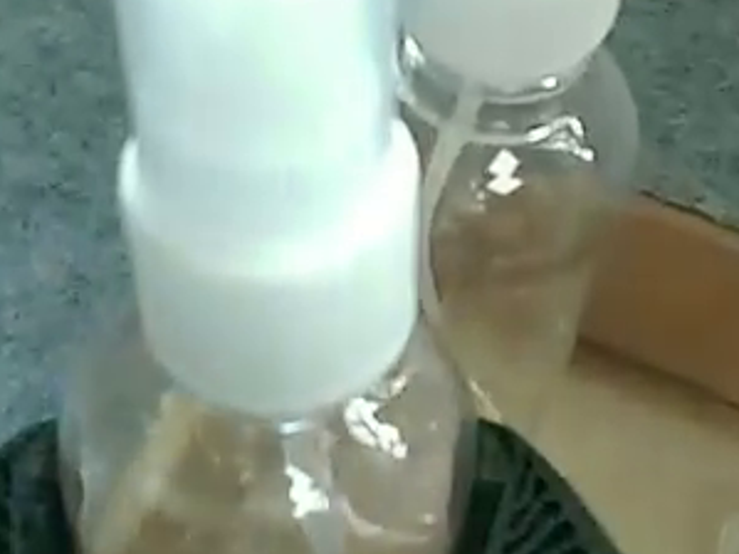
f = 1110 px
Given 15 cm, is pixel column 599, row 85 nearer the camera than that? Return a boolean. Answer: True
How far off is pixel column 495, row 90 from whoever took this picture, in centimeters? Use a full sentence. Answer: Pixel column 495, row 90 is at a depth of 11.1 cm.
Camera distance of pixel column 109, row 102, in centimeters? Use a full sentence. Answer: Pixel column 109, row 102 is at a depth of 24.0 cm.
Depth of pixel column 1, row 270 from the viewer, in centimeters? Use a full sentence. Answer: Judging by eye, pixel column 1, row 270 is 21.4 cm from the camera.
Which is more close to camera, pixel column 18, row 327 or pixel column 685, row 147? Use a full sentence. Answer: In the comparison between pixel column 18, row 327 and pixel column 685, row 147, the closer to the camera is pixel column 18, row 327.
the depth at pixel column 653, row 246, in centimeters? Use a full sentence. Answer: Pixel column 653, row 246 appears at a camera distance of 19.0 cm.
